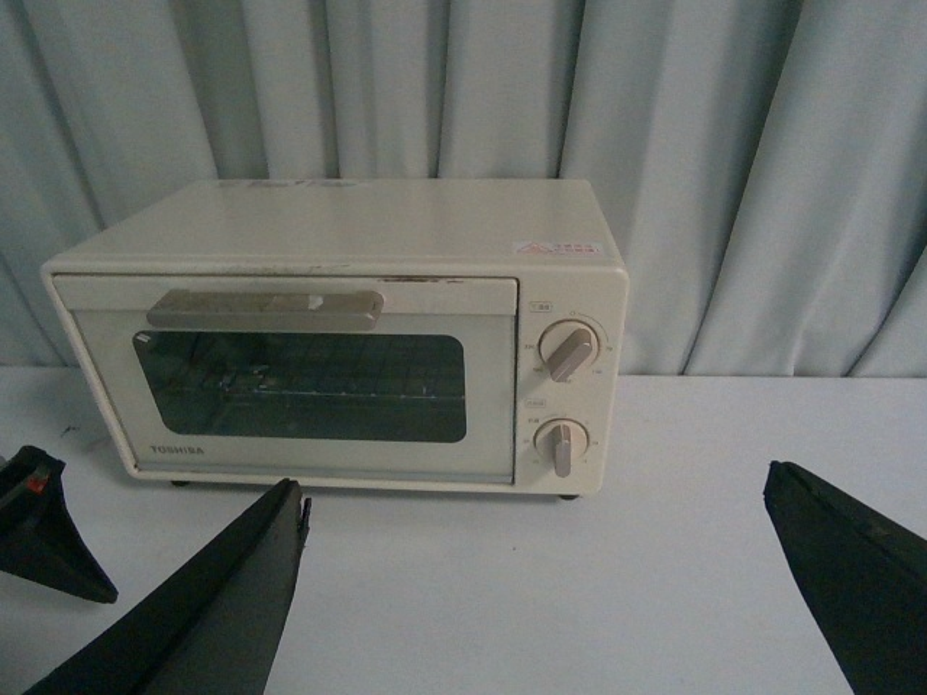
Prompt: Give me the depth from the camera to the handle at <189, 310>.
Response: 33.1 cm

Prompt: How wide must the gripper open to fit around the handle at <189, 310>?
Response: 2.3 cm

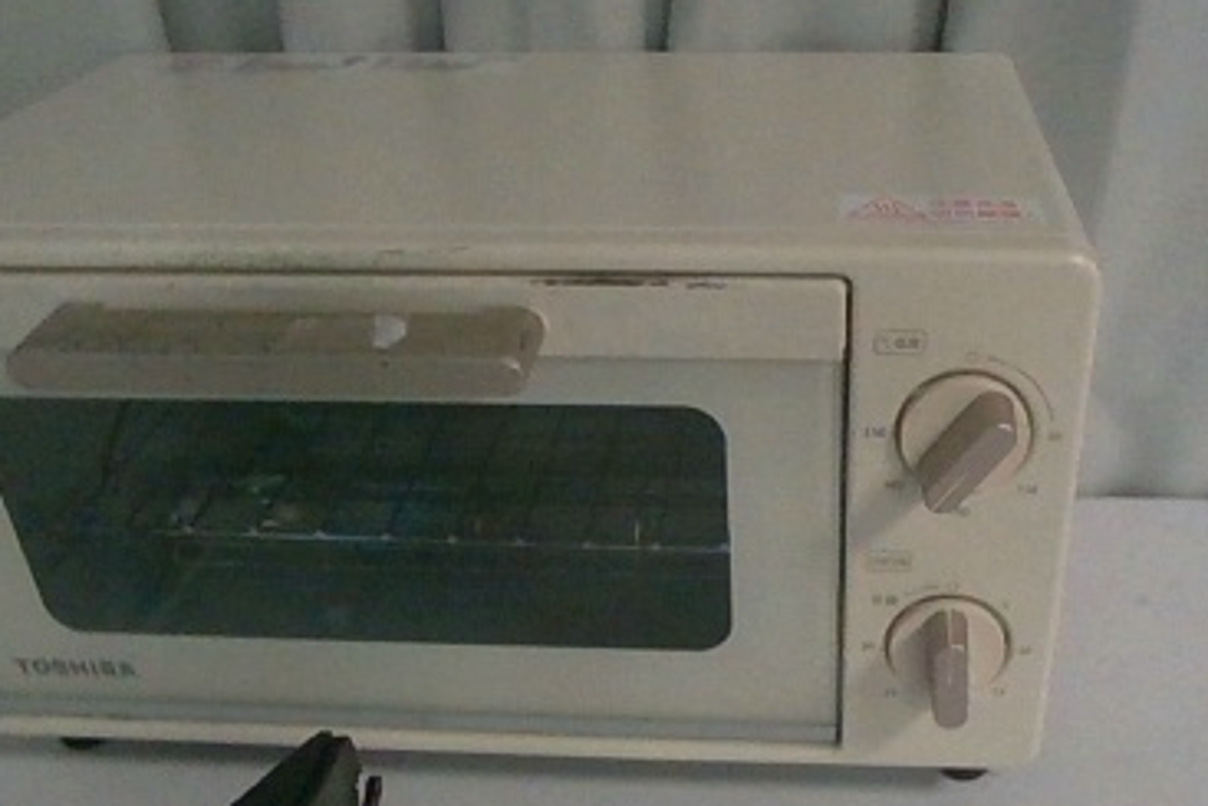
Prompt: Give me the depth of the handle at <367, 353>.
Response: 32.6 cm

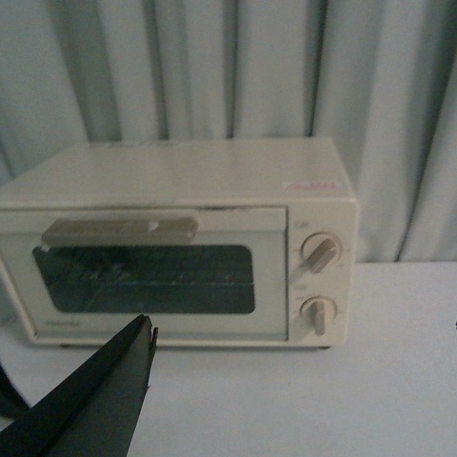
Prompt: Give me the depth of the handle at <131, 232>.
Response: 32.4 cm

